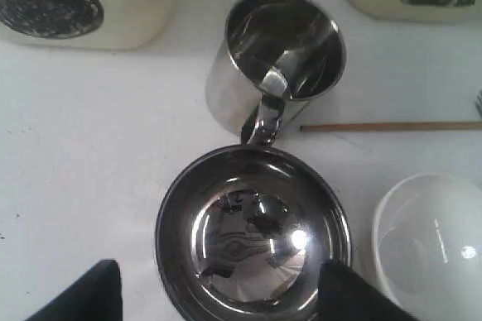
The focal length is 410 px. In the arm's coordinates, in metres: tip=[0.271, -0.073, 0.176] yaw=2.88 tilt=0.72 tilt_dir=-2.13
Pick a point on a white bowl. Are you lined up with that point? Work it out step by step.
White bowl: at (427, 221)
Where the gripper would land if lowered vertically: (156, 304)
Offset right in the image ≈ 0.202 m
Offset up in the image ≈ 0.064 m
Image right, in the arm's axes = (cos(yaw), sin(yaw)) = (cos(2.88), sin(2.88)) = (-0.966, 0.259)
Image up, in the arm's axes = (-sin(yaw), cos(yaw)) = (-0.259, -0.966)
Move = offset right × image right + offset up × image up = 0.202 × (-0.966, 0.259) + 0.064 × (-0.259, -0.966) = (-0.212, -0.010) m
New position = tip + move = (0.271, -0.073) + (-0.212, -0.010) = (0.059, -0.083) m
Distance to move = √((-0.212)² + (-0.010)²) = 0.212 m
Lined up (within 0.02 m)? 0.212 ≥ 0.02, so no
